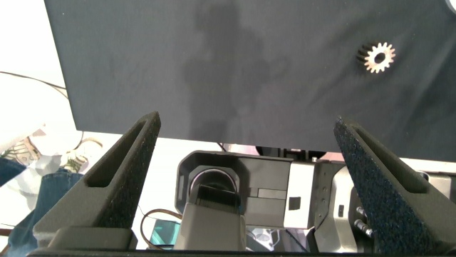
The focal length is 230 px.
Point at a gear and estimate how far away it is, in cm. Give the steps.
Position in the image: (375, 54)
Endpoints: (375, 44), (377, 73)
Size in pixels = sqrt((377 - 375)**2 + (73 - 44)**2) = 29 px
True size ~ 4.1 cm
Depth = focal length * true size / size in pixels = 230 * 4.1 / 29 = 32.5 cm
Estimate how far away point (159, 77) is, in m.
0.358
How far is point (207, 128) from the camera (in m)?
0.400
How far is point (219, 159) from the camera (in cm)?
46.3
